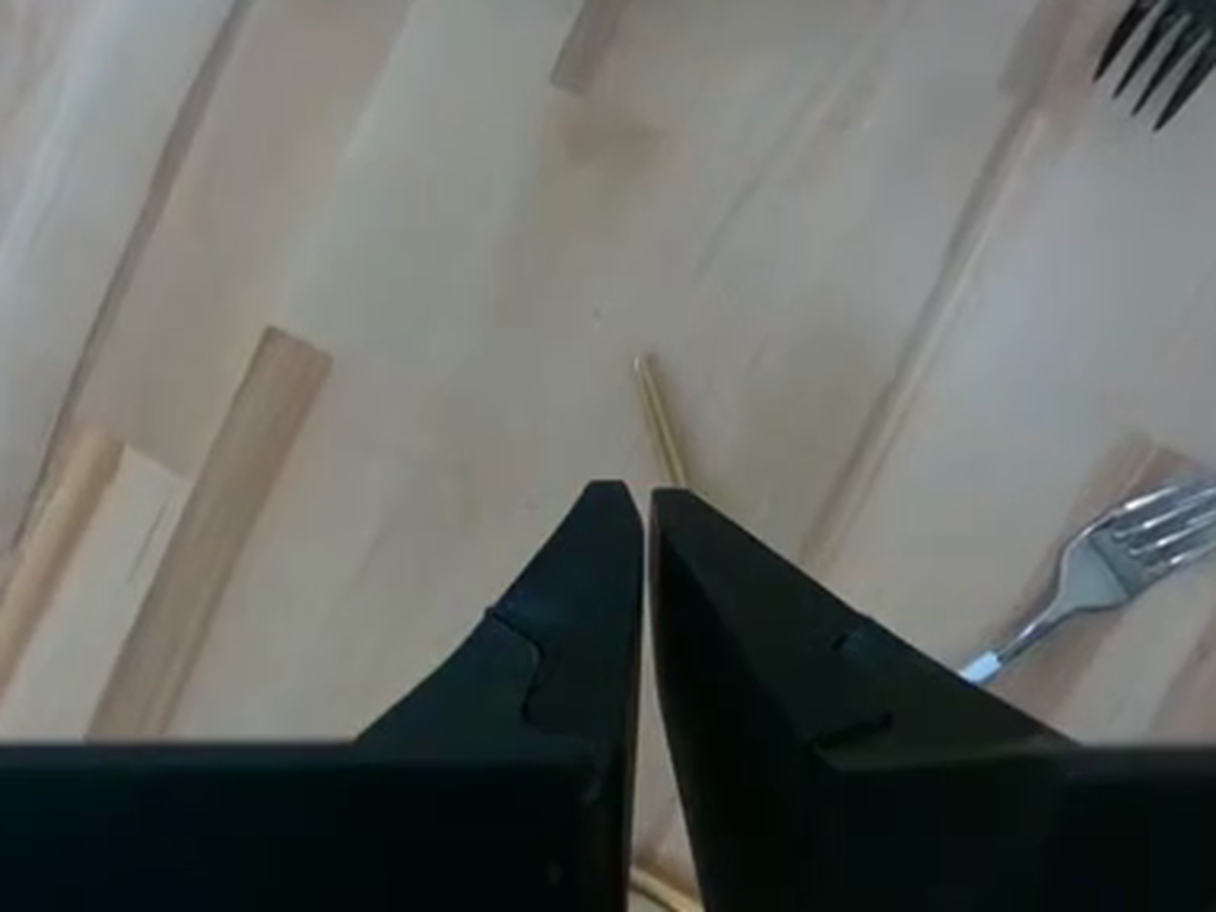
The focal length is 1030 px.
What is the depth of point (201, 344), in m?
0.302
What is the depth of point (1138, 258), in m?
0.263
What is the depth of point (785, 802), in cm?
6.3
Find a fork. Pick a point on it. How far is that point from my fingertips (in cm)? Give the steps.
Where the fingertips would meet: pixel (643, 531), depth ≈ 11.0 cm
Fork: pixel (1185, 519), depth ≈ 26.4 cm
Ahead = object depth − fingertip depth = 26.4 − 11.0 = 15.4 cm
Right of the fingertips ≈ 15.5 cm
Down from the fingertips ≈ 2.4 cm
Straight-line distance = √(ahead² + right² + down²) = √(15.4² + 15.5² + 2.4²) = 22.0 cm
